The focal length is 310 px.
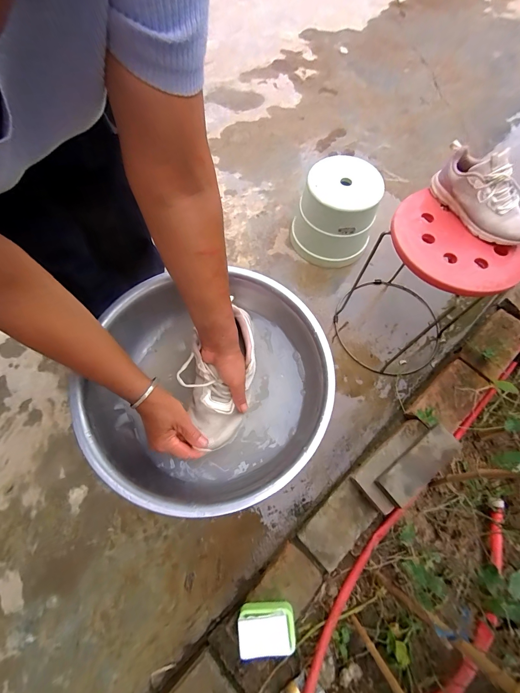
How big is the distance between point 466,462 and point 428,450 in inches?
7.91

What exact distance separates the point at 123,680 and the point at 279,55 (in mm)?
2626

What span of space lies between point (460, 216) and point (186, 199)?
0.650m

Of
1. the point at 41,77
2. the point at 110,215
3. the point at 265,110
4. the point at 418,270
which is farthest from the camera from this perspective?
the point at 265,110

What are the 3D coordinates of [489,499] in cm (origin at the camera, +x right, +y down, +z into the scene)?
(59.9, 40.1, 79.8)

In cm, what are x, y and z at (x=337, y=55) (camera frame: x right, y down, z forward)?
(42.2, -158.6, 166.6)

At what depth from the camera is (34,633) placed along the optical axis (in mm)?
732

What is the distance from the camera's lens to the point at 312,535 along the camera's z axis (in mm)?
752

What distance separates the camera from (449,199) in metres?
0.684

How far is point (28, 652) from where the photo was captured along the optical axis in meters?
0.718

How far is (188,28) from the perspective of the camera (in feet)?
0.678

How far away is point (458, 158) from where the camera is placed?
65.3 centimetres

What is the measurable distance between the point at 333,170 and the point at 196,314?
2.822ft

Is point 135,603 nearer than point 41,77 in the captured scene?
No

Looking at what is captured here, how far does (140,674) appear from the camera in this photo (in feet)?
2.324

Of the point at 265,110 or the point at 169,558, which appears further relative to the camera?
the point at 265,110

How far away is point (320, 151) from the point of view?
4.494 feet

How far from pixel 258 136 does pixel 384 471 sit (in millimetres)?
1536

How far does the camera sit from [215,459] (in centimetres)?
47.5

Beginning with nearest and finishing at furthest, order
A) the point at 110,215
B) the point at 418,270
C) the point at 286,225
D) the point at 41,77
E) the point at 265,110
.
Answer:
the point at 41,77 < the point at 110,215 < the point at 418,270 < the point at 286,225 < the point at 265,110

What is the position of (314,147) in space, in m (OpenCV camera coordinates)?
(0.248, -0.904, 1.387)

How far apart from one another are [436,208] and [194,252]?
64.6 centimetres
